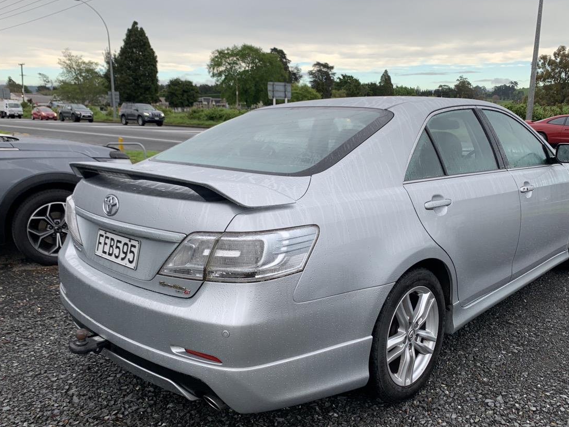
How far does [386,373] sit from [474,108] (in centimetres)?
192

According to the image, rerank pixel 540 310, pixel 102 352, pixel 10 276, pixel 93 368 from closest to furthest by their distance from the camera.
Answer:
pixel 102 352, pixel 93 368, pixel 540 310, pixel 10 276

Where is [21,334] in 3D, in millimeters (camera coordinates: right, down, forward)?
(-1738, 804, 3420)

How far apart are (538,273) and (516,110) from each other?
109 feet

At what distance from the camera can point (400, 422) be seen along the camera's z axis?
95.7 inches

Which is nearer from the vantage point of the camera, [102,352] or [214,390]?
[214,390]

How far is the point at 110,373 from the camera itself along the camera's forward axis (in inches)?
115

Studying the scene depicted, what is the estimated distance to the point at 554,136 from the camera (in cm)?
2043

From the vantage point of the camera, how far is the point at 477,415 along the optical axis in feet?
8.11

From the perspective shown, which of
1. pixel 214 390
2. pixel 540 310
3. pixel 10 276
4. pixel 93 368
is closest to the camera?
pixel 214 390

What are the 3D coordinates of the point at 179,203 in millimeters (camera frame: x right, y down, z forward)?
(-416, -41, 2049)

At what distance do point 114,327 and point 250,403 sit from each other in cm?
71

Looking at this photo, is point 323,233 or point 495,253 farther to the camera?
point 495,253

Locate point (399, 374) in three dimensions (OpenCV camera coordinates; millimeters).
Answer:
(568, 799, 2495)

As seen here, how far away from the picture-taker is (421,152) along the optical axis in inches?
107

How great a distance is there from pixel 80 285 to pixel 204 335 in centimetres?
88

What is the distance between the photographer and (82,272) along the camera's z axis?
2476 millimetres

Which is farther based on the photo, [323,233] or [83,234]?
[83,234]

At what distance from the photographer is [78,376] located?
2877 millimetres

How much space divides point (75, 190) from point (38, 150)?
248 centimetres

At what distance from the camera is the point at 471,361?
303 cm

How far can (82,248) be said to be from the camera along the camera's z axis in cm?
257

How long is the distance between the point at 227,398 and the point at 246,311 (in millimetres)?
371
